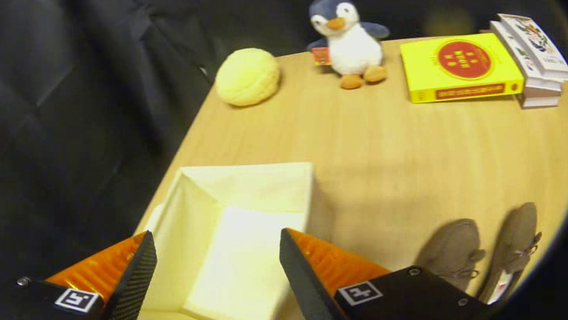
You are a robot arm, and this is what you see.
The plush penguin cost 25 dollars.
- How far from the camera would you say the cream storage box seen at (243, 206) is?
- It's roughly 448 millimeters from the lens.
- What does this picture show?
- A gripper with two orange and black fingers is held over a light wooden table with various objects on it, with dark cloth behind the table.
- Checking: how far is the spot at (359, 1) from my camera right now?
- Depth: 600 millimeters.
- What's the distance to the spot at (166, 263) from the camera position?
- Depth: 326 millimeters.
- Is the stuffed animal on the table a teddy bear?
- No, it's a penguin.
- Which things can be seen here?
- There is a plush toy, a ball of yarn, books, an open box, a pair of shoes and a gripper on or above a table.
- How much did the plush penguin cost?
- The plush penguin cost 25 dollars.
